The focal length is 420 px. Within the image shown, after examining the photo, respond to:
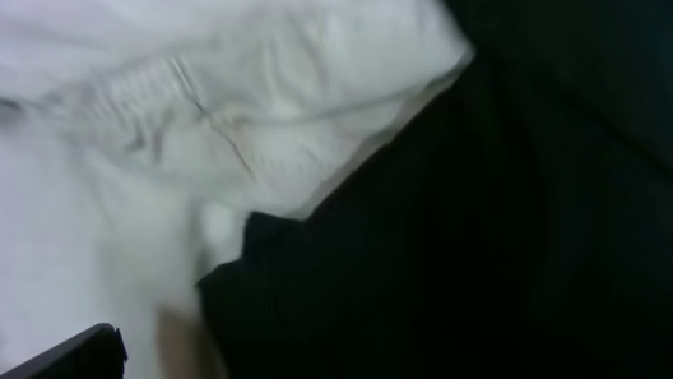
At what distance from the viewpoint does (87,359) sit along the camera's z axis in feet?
0.256

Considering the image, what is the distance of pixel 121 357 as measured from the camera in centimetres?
9.4

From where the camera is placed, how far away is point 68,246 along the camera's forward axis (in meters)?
0.113

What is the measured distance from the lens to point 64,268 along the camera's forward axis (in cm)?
11.1

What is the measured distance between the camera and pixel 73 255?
0.112 m

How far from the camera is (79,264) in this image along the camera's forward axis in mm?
112
